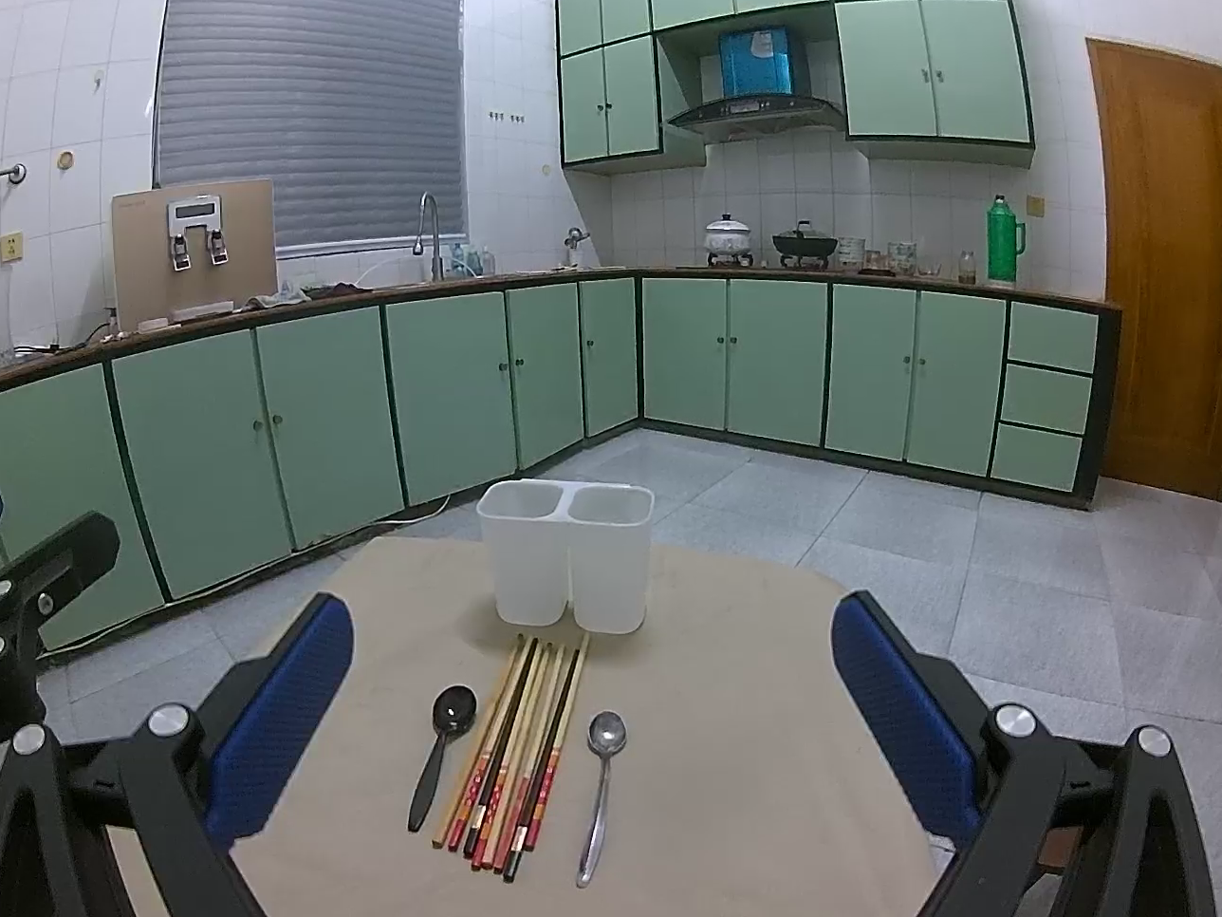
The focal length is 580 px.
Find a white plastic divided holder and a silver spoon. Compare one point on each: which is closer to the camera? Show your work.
White plastic divided holder: pixel (562, 543), depth ≈ 48.8 cm
Silver spoon: pixel (609, 736), depth ≈ 39.0 cm
Compare the depths: 39.0 < 48.8
Closer to the camera: silver spoon
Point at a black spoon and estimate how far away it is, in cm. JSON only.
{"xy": [456, 701], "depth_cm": 41.5}
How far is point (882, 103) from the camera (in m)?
1.80
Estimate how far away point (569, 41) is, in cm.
259.4
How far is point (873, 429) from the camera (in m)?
2.14
